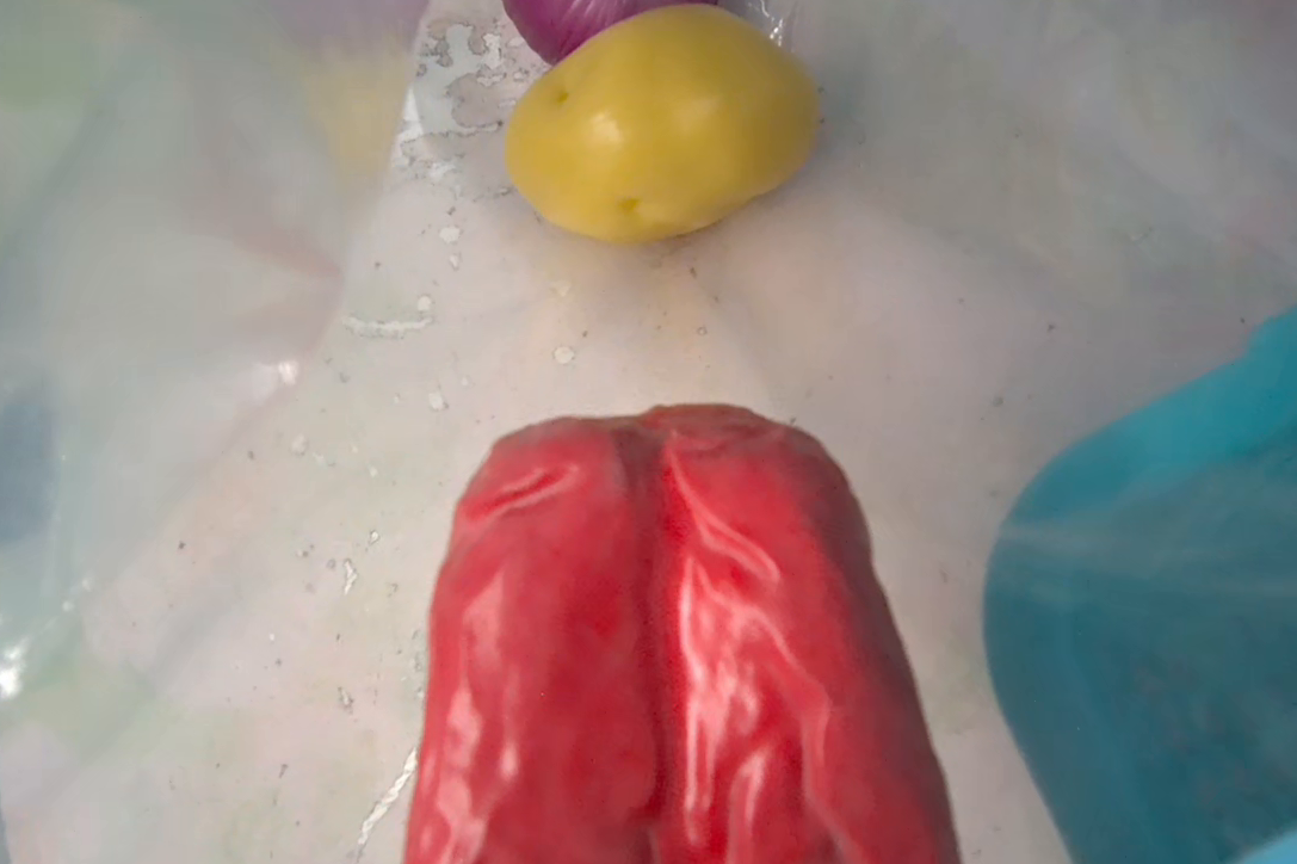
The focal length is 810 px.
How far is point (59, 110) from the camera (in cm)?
34.0
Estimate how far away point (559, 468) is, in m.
0.083
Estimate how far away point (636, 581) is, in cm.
7.9
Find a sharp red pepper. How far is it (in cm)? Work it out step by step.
Location: (673, 753)
Endpoints: (422, 768), (940, 768)
Span in the image = 940 − 422 = 518 px
Actual span ≈ 4.7 cm
Depth = focal length × actual span / span in the image = 810 × 4.7 / 518 = 7.3 cm
